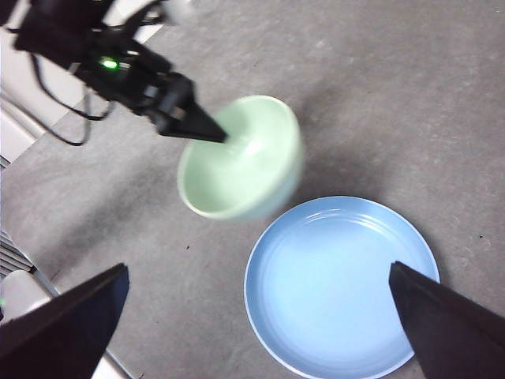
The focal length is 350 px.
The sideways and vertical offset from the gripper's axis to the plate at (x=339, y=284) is 8.8 centimetres to the right and 16.6 centimetres down.
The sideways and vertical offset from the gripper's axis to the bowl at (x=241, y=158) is 2.1 centimetres to the left and 4.9 centimetres down.
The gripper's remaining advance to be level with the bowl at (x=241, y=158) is 31.0 centimetres.
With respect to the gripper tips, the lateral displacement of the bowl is 2.1 centimetres to the left.
